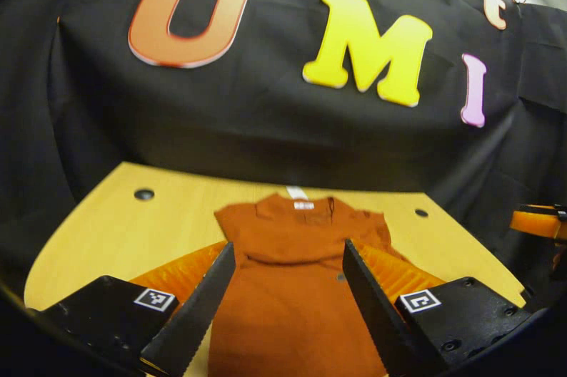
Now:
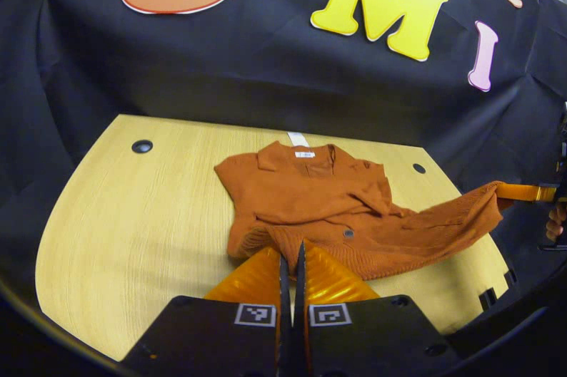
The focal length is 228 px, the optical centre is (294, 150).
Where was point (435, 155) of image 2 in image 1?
[437, 198]
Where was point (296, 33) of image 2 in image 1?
[290, 88]
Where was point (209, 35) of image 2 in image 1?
[209, 90]
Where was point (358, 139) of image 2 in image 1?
[357, 190]
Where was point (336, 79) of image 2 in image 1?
[331, 131]
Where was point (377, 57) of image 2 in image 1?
[369, 107]
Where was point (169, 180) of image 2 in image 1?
[168, 227]
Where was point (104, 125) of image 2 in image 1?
[108, 170]
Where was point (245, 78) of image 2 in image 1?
[243, 133]
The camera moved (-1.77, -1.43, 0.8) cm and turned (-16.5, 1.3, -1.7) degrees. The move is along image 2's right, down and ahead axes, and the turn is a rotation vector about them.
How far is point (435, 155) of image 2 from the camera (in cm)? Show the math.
In image 1: (437, 198)
Lens distortion: too large to triangulate
Estimated depth ≈ 79.9 cm
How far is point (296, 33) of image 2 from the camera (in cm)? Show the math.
In image 1: (290, 88)
Lens distortion: too large to triangulate
Estimated depth ≈ 42.7 cm
